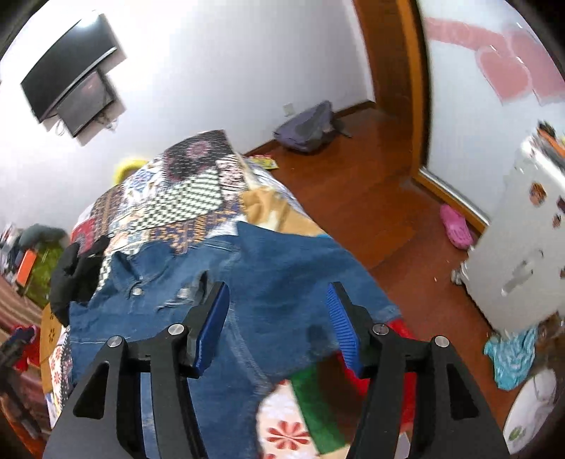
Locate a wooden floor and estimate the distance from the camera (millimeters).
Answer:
(353, 184), 1127 millimeters

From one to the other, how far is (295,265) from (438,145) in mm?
923

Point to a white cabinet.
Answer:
(515,254)

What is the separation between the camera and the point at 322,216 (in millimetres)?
1060

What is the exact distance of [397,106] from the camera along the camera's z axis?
1341 mm

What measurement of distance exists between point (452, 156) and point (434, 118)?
17.8 cm

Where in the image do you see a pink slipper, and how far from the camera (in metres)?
[455,226], 0.700 metres

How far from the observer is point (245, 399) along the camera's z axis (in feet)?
0.496

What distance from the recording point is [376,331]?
0.072 metres

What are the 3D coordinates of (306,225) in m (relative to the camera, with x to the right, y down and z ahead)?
(0.050, -0.014, 0.354)

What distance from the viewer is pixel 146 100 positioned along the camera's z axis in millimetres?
1015

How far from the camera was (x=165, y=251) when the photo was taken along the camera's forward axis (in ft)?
1.314

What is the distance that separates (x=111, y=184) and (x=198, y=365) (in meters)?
1.715

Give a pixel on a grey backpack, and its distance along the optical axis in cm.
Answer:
(307, 128), 128.6 cm

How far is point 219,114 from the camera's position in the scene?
4.293 feet

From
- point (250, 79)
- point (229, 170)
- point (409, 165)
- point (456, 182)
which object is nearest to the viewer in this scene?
point (229, 170)

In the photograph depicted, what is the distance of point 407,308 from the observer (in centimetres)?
66.3

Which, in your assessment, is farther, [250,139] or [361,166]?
[250,139]

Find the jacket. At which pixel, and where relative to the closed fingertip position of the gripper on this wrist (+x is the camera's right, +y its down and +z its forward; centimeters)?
[247, 282], offset (-3.2, 1.5, 9.7)

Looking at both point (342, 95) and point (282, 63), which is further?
point (342, 95)

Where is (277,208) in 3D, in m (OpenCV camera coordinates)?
(0.003, -0.045, 0.379)

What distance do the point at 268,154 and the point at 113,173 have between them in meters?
1.191
